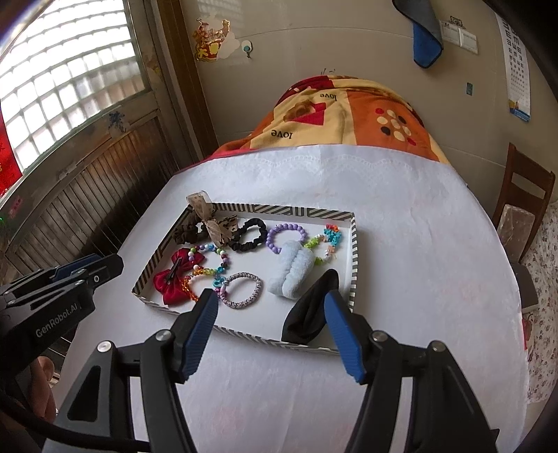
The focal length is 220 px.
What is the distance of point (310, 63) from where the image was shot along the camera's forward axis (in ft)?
1.700

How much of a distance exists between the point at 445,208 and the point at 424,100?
1.466 feet

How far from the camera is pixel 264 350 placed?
247mm

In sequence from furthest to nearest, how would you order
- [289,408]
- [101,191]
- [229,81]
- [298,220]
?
[229,81] > [101,191] > [298,220] > [289,408]

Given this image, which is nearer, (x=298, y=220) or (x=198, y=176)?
(x=298, y=220)

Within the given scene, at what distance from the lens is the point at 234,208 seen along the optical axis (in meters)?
0.407

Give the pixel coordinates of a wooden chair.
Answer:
(523, 195)

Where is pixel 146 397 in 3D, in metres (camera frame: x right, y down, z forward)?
(-0.037, 0.048, 0.043)

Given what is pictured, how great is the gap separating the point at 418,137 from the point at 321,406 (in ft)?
2.083

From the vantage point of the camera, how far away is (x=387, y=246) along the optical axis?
0.323 meters

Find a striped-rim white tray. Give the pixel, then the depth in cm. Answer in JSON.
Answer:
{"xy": [286, 209], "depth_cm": 37.6}

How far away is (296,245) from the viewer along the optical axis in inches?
11.84

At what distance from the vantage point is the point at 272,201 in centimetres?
42.9

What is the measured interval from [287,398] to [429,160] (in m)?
0.558

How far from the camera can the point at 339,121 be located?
461 millimetres

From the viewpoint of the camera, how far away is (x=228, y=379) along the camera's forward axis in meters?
0.224

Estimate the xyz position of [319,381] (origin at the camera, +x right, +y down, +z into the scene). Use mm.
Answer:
(60, 171, 209)

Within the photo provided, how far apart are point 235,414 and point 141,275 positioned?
0.862ft

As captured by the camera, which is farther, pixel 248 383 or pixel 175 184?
pixel 175 184
